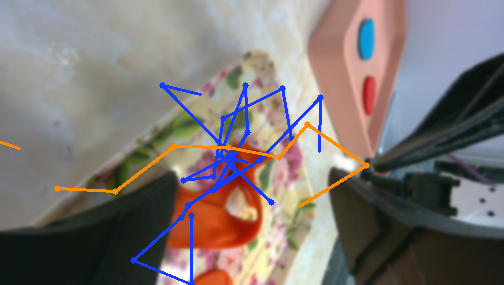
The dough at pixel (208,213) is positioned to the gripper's left.
